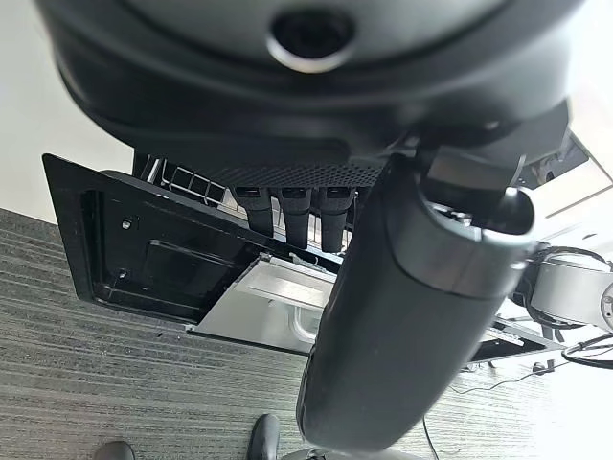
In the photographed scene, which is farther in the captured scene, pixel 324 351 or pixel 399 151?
pixel 324 351

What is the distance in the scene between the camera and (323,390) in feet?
0.27

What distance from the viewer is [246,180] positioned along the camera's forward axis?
0.09m

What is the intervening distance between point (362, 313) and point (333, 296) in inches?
0.44

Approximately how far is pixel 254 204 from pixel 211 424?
2.335 ft

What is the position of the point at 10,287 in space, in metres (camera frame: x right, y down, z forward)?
(-0.619, 0.093, 0.567)

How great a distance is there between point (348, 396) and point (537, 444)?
1676 mm

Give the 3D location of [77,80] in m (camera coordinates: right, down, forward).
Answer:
(-0.041, -0.027, 0.048)

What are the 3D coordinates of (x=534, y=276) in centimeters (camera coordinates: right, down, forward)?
(21.1, 3.6, 28.6)

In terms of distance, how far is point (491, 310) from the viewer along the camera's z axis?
5.6 centimetres

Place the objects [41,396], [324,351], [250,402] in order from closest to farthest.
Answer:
1. [324,351]
2. [41,396]
3. [250,402]

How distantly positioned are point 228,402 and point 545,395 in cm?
153.1

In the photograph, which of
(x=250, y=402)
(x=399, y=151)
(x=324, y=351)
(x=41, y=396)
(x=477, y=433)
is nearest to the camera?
(x=399, y=151)

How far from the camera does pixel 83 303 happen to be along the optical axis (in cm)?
62.1

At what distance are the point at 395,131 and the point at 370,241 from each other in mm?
21

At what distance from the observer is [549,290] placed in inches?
10.88

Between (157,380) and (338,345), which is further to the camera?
(157,380)

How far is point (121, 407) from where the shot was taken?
1.918ft

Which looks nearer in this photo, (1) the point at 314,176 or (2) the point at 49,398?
(1) the point at 314,176

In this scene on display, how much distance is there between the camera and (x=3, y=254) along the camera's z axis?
1.904 feet

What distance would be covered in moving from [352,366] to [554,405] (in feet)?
6.26

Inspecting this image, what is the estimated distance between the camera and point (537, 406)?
1.33 meters

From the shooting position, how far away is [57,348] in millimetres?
571
